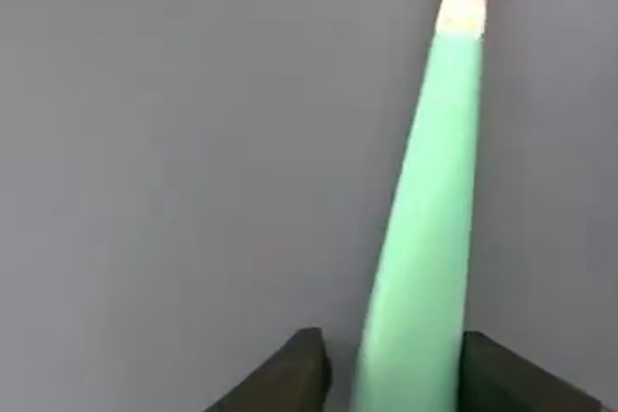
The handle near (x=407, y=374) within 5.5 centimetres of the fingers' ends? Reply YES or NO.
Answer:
YES
